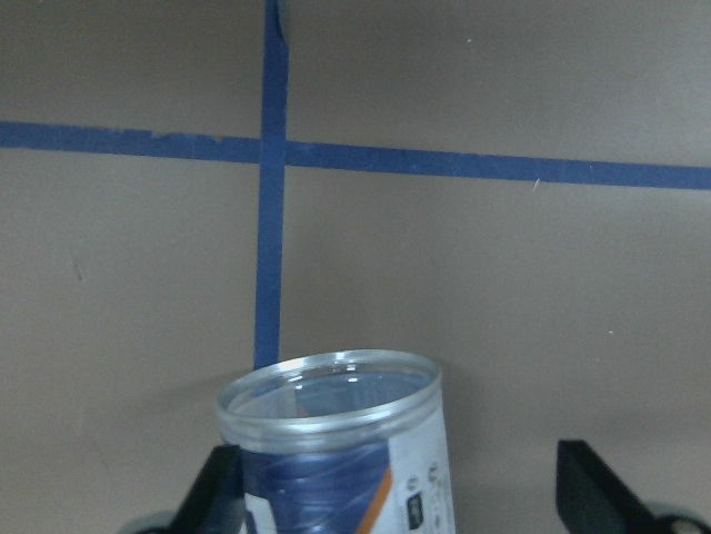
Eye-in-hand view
Q: Checking alignment with the can: does the arm go left or right?
A: left
Q: What is the depth value of the can in metres? Digits only.
A: 0.163
Q: In the gripper's own coordinates, how far up or down is the can from its approach axis in metres?
A: up 0.005
